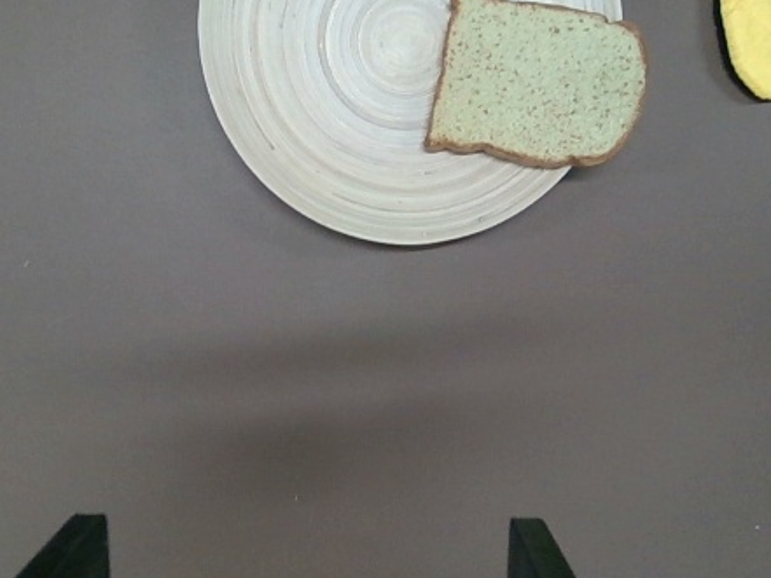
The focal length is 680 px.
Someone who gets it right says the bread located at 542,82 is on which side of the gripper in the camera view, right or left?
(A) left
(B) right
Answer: B
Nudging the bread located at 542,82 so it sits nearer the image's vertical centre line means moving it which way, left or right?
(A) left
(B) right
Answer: A
